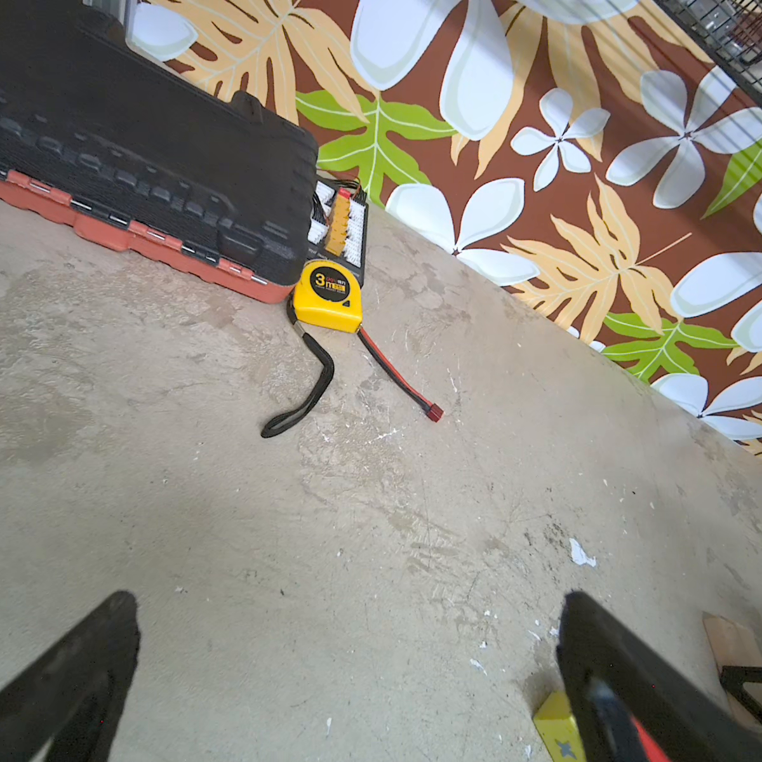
Prompt: Would you say the yellow tape measure @ 327,305 is left or right of the gripper?
Response: left

Prompt: What is the projected distance from the fingertips to the yellow tape measure @ 327,305 along the approach direction in meters?
Response: 0.268 m

